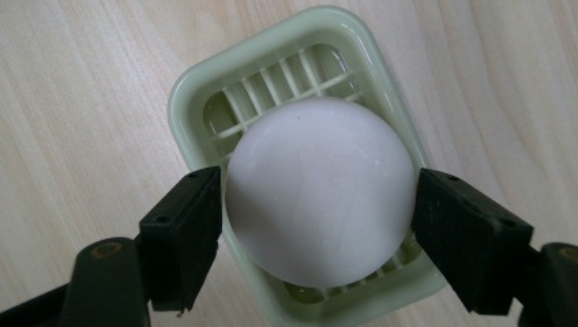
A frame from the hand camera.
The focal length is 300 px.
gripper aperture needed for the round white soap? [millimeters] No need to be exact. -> 52 mm, roughly.
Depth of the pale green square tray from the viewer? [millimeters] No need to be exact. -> Around 129 mm.
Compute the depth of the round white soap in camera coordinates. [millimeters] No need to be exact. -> The round white soap sits about 78 mm away.
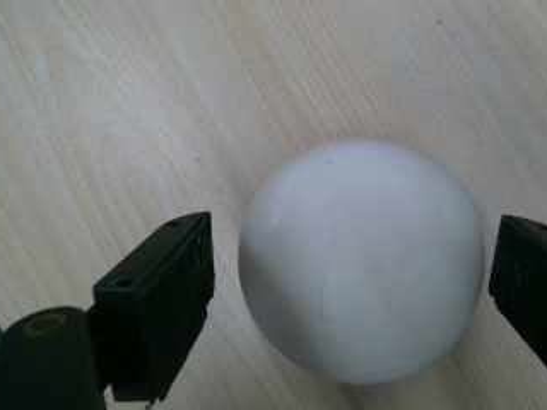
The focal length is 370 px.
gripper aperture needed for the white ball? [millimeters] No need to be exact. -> 63 mm, roughly.
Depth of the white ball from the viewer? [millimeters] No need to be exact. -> Around 91 mm.
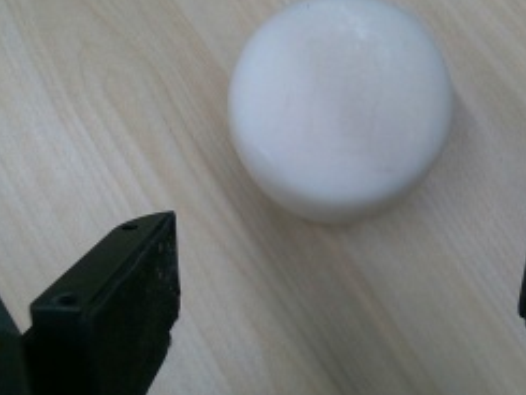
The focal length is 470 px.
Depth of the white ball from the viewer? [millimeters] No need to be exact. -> Around 127 mm.
